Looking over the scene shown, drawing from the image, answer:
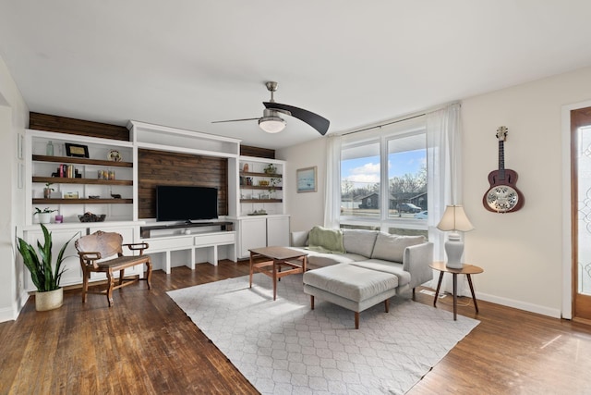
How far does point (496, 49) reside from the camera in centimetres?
246

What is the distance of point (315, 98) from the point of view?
11.8ft

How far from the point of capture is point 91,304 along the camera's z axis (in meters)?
3.44

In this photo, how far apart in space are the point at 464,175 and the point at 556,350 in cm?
207

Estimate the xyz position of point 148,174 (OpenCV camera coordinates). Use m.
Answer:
(-2.72, -0.43, 5.11)

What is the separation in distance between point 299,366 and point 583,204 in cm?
334

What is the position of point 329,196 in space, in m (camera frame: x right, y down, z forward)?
(0.67, -0.02, 5.48)

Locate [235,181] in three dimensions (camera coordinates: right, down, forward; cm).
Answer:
(-129, -33, 589)

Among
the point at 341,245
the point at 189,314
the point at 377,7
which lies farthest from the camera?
the point at 341,245

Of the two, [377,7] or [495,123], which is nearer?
[377,7]

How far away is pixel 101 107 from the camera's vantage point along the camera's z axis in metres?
3.92

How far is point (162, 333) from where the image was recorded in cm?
270

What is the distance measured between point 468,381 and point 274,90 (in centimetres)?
320

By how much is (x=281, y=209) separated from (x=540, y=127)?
4992 millimetres

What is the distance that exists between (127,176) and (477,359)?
5359 mm

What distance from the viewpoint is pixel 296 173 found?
6418mm

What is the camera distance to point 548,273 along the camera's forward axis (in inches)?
120

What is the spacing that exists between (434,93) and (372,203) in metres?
2.08

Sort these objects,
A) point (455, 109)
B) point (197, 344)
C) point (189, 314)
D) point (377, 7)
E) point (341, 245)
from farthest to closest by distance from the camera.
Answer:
point (341, 245)
point (455, 109)
point (189, 314)
point (197, 344)
point (377, 7)

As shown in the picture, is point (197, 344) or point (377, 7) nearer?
point (377, 7)

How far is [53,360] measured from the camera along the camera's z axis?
7.38 feet

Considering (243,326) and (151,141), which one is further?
(151,141)

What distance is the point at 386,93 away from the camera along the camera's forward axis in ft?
11.4
